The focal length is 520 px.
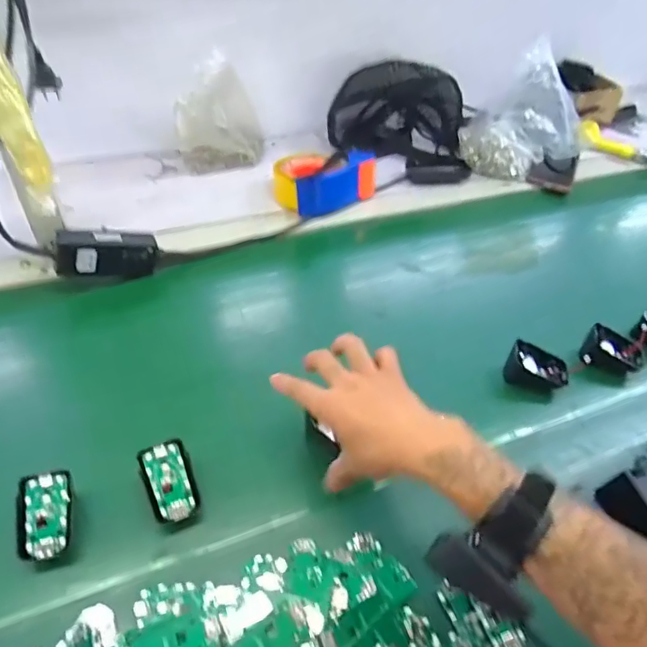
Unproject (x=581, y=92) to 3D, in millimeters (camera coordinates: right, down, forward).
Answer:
(496, -445, 1009)

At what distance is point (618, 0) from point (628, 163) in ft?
1.73

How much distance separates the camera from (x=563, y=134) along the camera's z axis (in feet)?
2.73

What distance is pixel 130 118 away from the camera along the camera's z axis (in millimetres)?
1016

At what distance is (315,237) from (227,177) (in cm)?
17.3

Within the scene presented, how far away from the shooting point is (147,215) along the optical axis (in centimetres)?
81.0

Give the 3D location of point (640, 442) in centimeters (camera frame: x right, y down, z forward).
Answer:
(33.8, 12.7, 55.9)

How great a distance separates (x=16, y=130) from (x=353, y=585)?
1.269 feet

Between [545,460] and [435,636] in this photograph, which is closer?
[435,636]

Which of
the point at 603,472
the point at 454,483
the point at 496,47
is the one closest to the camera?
the point at 454,483

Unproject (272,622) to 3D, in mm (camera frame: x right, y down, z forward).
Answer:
(-38, 219, 385)

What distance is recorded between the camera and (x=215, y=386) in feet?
3.40

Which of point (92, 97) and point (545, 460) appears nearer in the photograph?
point (545, 460)

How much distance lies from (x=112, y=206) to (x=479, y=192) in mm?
598

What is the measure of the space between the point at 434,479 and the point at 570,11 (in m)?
1.43

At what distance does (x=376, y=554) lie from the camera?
0.45 meters

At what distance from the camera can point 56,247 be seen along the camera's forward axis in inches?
24.07

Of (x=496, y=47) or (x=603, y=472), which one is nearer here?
(x=603, y=472)

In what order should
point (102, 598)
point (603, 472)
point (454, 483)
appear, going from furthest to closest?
point (603, 472), point (102, 598), point (454, 483)

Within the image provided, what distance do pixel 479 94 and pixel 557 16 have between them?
0.29 metres

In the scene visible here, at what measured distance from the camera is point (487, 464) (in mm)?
371

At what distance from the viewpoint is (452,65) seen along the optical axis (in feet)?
5.25

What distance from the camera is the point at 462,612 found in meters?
0.43
